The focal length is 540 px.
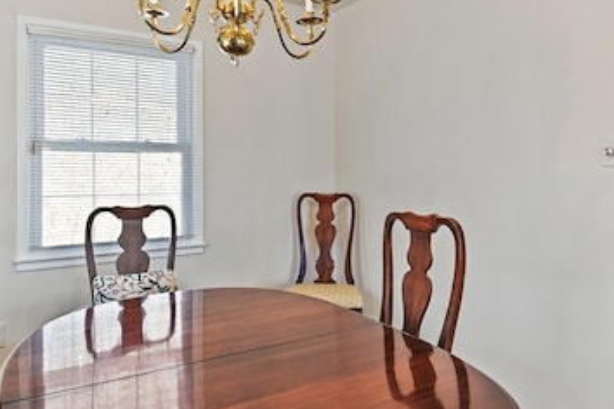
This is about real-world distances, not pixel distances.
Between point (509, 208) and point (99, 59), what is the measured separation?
2432mm

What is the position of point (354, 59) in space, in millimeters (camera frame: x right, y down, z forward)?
(344, -1022, 3782)

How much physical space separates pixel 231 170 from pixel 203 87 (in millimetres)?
559

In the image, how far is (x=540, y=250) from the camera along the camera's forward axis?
2.52 metres

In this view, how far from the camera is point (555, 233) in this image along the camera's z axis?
2.44m

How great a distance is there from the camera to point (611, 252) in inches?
86.7

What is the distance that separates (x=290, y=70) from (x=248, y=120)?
49 centimetres

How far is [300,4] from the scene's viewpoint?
382cm

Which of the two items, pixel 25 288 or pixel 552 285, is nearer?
pixel 552 285

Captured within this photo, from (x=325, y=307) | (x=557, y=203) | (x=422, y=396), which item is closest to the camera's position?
(x=422, y=396)

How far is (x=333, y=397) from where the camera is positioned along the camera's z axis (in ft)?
4.06

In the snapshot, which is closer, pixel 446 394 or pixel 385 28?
pixel 446 394

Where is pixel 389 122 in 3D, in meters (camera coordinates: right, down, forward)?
(0.54, -0.54, 3.48)

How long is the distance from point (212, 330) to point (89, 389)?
0.51m

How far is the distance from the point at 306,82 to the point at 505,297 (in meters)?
2.07

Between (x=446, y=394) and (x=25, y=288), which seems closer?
(x=446, y=394)

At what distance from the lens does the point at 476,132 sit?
9.35ft

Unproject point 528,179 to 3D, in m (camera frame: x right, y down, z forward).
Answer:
(1.08, -0.12, 2.57)

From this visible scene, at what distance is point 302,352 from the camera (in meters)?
1.55

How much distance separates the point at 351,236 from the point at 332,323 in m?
1.82

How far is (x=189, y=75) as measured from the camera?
11.3 ft

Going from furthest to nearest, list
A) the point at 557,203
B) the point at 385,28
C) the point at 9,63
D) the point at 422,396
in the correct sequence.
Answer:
the point at 385,28, the point at 9,63, the point at 557,203, the point at 422,396

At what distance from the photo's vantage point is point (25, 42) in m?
2.97
